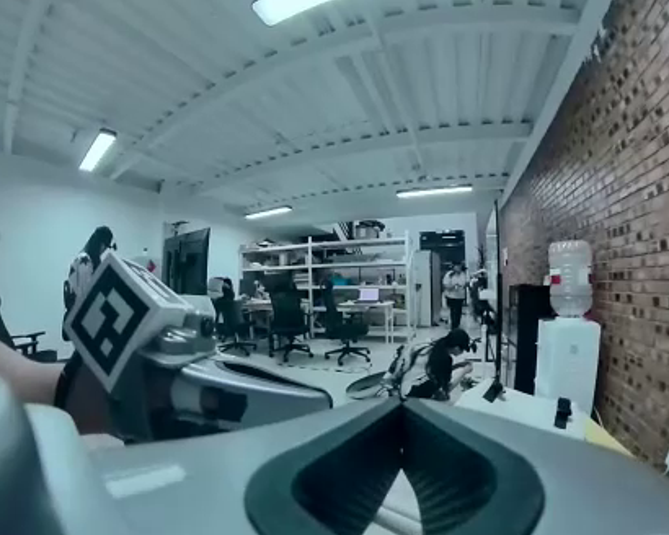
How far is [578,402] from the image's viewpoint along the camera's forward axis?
76.9 cm

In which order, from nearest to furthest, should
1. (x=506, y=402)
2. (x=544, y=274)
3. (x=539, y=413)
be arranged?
(x=539, y=413) → (x=506, y=402) → (x=544, y=274)

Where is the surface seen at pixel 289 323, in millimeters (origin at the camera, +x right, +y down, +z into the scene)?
(-708, 857, 3843)

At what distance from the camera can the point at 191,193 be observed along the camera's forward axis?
15.048ft

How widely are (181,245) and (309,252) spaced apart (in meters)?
2.492

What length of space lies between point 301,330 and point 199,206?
3.158 meters

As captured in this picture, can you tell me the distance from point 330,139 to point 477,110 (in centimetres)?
183.4

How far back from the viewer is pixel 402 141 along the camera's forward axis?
9.015 feet

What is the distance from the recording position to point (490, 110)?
2.023 m

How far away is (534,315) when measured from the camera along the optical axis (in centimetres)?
139.9

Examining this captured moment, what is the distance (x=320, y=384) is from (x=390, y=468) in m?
2.879

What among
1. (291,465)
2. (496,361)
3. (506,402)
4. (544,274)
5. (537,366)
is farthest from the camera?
(544,274)

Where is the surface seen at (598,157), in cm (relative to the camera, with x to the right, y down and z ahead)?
(145.7, -69.3, 83.1)

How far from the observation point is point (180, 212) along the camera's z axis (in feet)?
14.603

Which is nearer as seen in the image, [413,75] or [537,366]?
[537,366]

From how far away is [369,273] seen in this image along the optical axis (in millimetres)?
4622

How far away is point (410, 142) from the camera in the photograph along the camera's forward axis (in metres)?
2.692

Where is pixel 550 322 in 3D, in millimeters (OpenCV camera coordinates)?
(1164, 302, 985)

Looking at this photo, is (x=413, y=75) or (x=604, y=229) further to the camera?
(x=413, y=75)

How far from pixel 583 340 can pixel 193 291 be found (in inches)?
131.85

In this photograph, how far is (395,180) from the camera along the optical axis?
4208mm

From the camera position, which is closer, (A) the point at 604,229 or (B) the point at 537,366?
(A) the point at 604,229

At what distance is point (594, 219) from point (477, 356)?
241.1 centimetres
